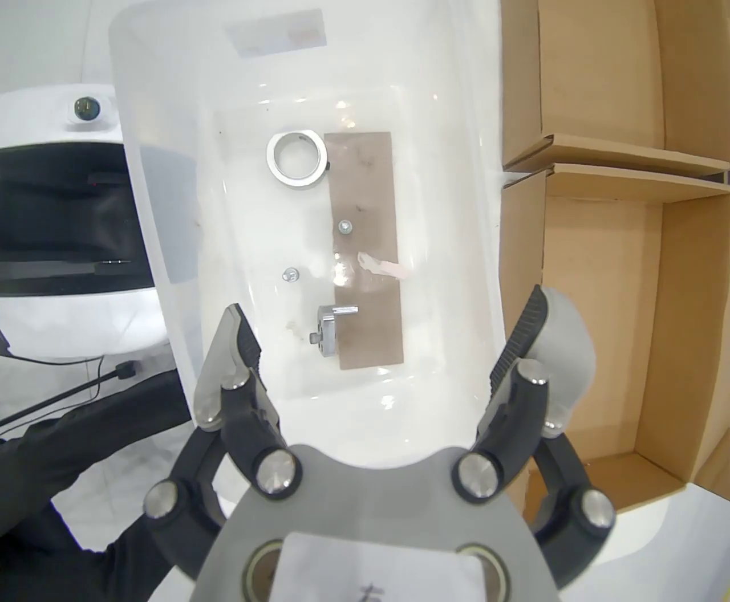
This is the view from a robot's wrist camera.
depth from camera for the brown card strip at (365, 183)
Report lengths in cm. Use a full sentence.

Relative to the camera, the brown card strip at (365, 183) sits at a depth of 24.7 cm.

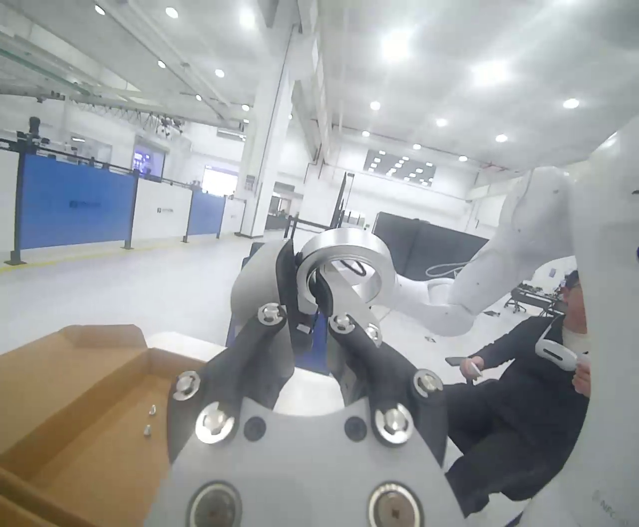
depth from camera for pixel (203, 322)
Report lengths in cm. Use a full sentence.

Relative to the camera, pixel (203, 322) sits at a depth of 211.2 cm.

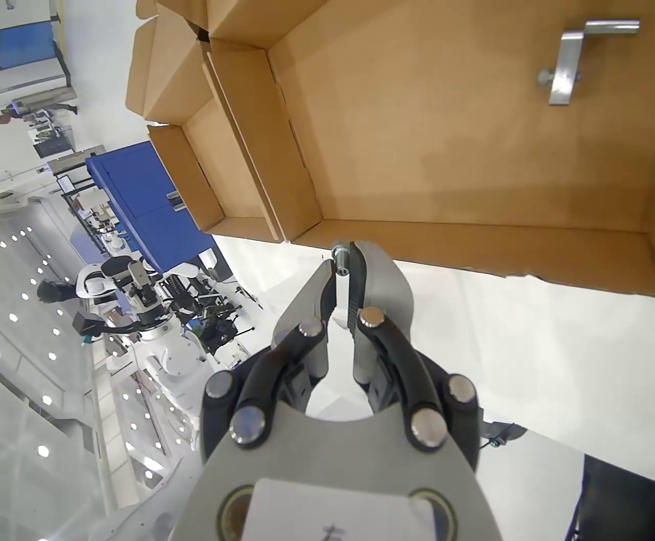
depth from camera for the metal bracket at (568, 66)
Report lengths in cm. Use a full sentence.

Relative to the camera, the metal bracket at (568, 66) sits at a depth of 11.8 cm.

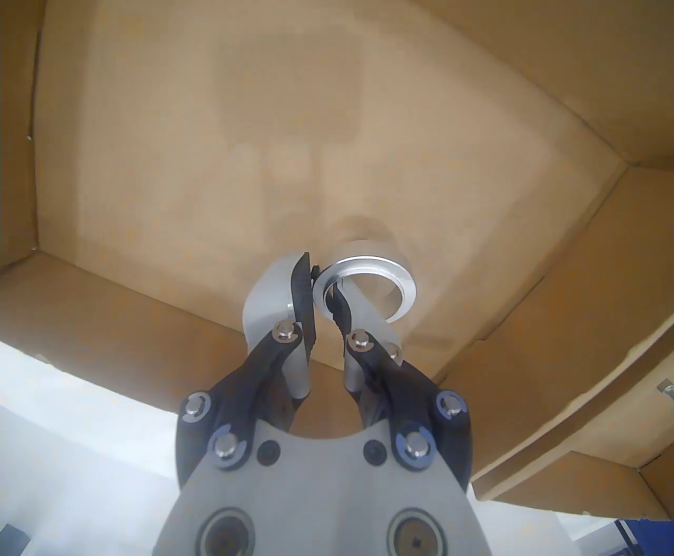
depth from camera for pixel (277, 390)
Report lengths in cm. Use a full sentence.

Relative to the camera, pixel (277, 390) sits at a depth of 8.4 cm.

